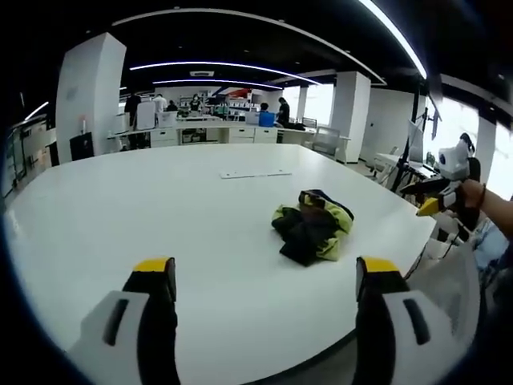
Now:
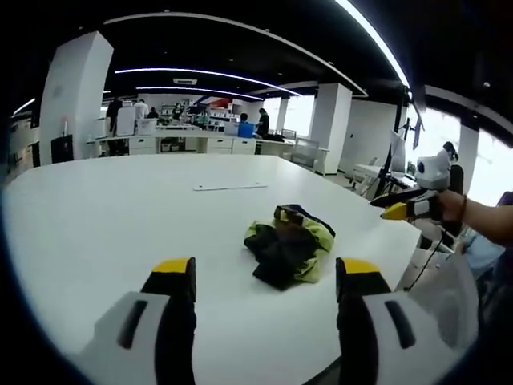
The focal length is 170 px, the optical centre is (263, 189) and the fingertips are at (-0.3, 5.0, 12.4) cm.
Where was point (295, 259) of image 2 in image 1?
[317, 239]
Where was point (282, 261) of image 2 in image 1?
[306, 239]
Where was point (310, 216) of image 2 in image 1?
[331, 200]
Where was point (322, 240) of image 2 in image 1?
[342, 222]
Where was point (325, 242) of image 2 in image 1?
[344, 224]
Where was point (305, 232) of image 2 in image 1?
[327, 214]
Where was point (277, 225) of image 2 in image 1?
[302, 208]
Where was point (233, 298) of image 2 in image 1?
[261, 273]
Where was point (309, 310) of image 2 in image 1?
[328, 286]
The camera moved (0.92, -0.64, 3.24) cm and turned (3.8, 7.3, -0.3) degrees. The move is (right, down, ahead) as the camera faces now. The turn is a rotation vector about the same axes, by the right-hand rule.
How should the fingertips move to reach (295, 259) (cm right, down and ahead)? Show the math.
Match in image 1: (317, 239)
Lens distortion: small
Corrected for the turn = (317, 239) rotated by (-3.8, -7.3, 0.3) degrees = (295, 250)
Disparity in y = 250 − 259 = -9 px, too small to triangulate
Depth ≈ 25.7 cm
Right of the camera ≈ 5.1 cm
Down from the camera ≈ 11.5 cm
Offset = (right, down, depth) − fingertips = (5.1, 11.5, 25.7) − (-0.3, 5.0, 12.4) = (5.4, 6.5, 13.3) cm
Would closing now pinch that exact spot? no
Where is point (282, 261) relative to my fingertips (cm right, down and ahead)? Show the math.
Match in image 1: (306, 239)
Lens distortion: too large to triangulate
Depth ≈ 25.5 cm
Right of the camera ≈ 3.0 cm
Down from the camera ≈ 11.6 cm
Offset = (right, down, depth) − fingertips = (3.0, 11.6, 25.5) − (-0.3, 5.0, 12.4) = (3.3, 6.6, 13.1) cm
Would closing now pinch that exact spot? no
